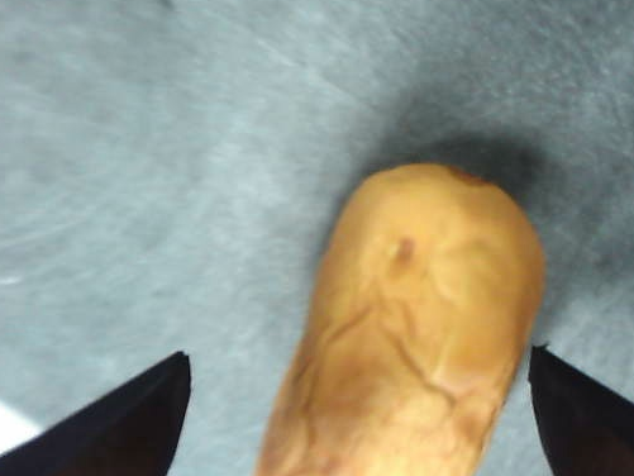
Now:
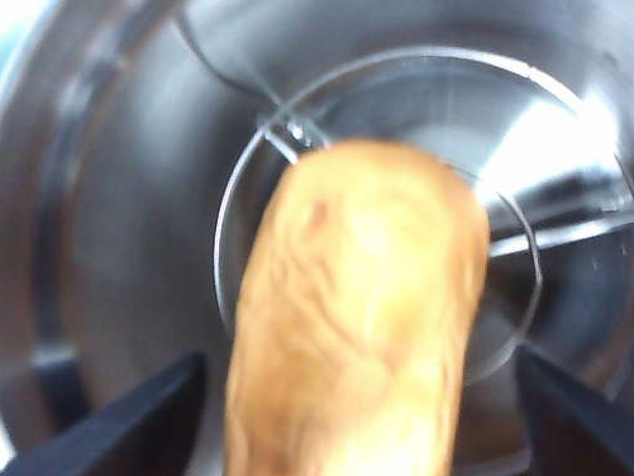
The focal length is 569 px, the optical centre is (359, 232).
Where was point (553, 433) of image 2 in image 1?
on the gripper
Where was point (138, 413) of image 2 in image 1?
on the gripper
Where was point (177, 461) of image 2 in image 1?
on the gripper
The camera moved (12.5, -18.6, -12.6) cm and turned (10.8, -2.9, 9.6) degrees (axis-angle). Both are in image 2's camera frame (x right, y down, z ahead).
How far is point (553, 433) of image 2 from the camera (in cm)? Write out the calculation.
Match in image 1: it moves with the camera, so can't triangulate
Estimated depth ≈ 10.2 cm
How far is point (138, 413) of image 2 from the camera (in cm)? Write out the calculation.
Match in image 1: it moves with the camera, so can't triangulate
Estimated depth ≈ 9.4 cm
